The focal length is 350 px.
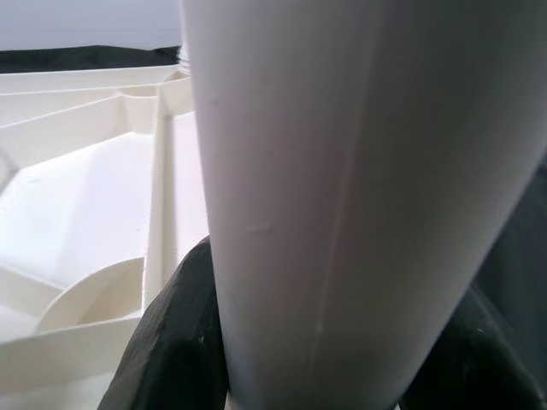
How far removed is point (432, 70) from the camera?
0.144ft

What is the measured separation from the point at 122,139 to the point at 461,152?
0.239m

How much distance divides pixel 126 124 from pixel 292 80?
0.237 meters

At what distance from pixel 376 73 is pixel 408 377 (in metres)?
0.051

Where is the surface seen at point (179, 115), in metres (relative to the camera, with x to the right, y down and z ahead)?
(-0.071, -0.065, 0.261)

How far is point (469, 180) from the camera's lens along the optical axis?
2.08 inches

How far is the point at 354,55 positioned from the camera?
0.146ft

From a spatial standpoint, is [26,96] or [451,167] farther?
[26,96]

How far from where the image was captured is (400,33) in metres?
0.043

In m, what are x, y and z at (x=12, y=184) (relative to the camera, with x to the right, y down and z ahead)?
(-0.154, -0.011, 0.203)

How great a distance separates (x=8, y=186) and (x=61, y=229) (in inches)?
2.40

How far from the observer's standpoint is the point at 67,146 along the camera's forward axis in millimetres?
234

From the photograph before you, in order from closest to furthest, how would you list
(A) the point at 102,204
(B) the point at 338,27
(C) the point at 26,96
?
(B) the point at 338,27, (A) the point at 102,204, (C) the point at 26,96

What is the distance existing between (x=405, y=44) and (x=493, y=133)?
19 mm

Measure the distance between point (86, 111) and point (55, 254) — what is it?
142 mm

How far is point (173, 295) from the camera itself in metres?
0.062

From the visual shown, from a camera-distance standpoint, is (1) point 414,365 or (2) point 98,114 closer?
(1) point 414,365

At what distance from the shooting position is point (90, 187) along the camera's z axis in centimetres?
20.1

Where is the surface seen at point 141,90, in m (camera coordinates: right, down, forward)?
(-0.106, -0.090, 0.276)

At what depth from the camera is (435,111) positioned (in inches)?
1.82

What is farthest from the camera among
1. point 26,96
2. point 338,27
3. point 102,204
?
point 26,96

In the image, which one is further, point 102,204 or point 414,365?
point 102,204

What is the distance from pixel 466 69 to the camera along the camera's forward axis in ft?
0.144
